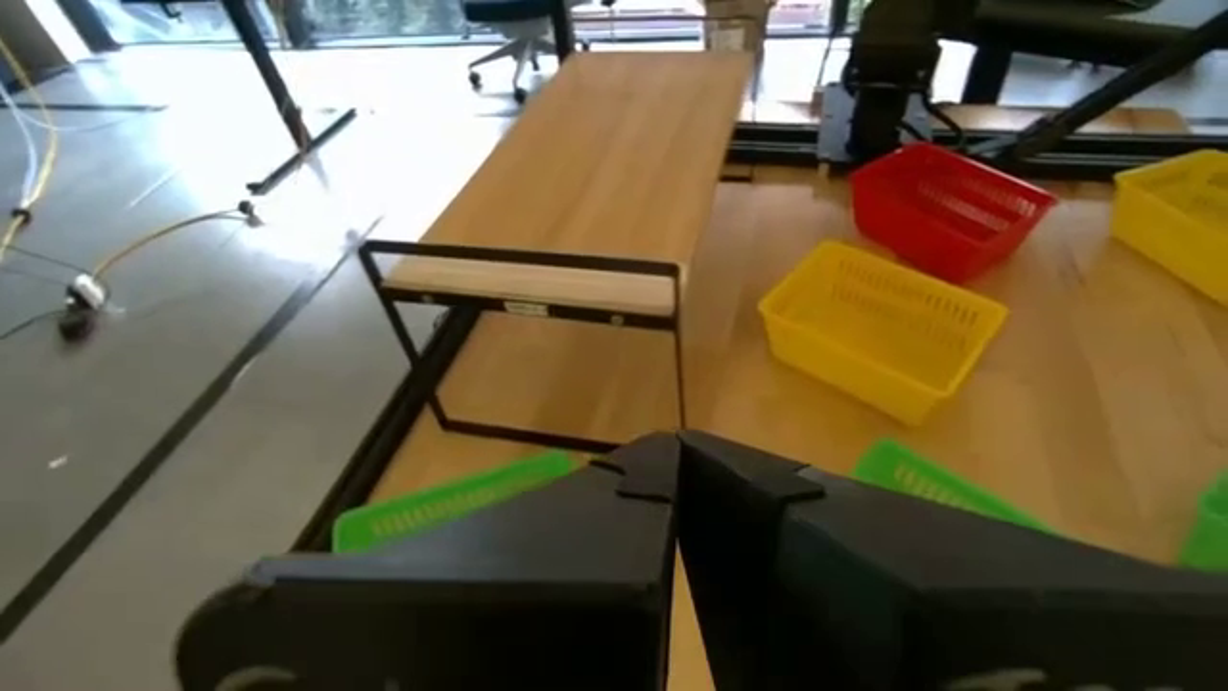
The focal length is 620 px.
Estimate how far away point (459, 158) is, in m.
3.08
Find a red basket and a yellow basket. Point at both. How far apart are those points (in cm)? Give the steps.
Red basket: at (948, 198), depth ≈ 63.5 cm
Yellow basket: at (875, 327), depth ≈ 54.5 cm
Difference across the image ≈ 17.7 cm
Depth difference = 63.5 − 54.5 = 9.0 cm
Straight-line distance = √(difference across the image² + depth difference²) = √(17.7² + 9.0²) = 19.9 cm
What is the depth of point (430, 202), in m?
2.75
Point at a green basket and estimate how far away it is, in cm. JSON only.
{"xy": [373, 524], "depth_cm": 40.8}
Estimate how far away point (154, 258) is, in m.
2.61
